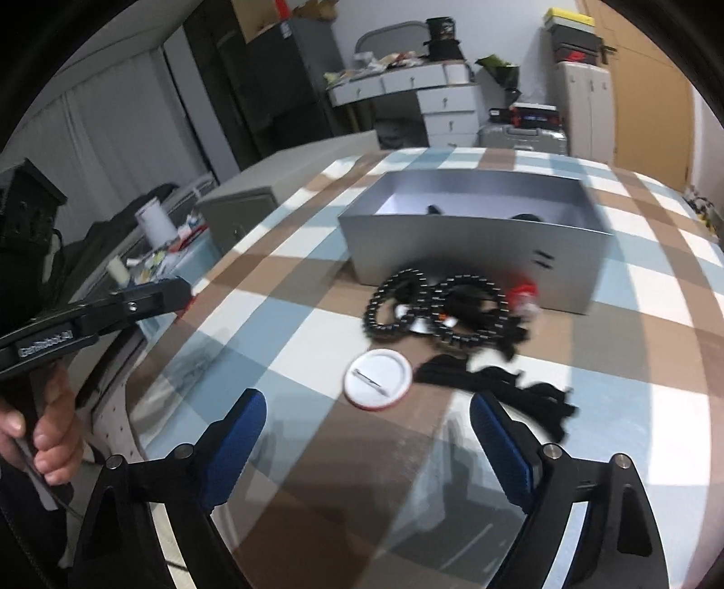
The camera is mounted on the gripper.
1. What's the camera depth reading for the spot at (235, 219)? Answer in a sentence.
Its depth is about 57.4 centimeters.
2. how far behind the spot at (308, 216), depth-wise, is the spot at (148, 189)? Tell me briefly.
Something like 180.5 centimeters.
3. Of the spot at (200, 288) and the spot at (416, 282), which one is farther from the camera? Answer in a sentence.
The spot at (200, 288) is deeper.
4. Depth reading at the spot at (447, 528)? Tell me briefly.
9.5 centimeters or so.
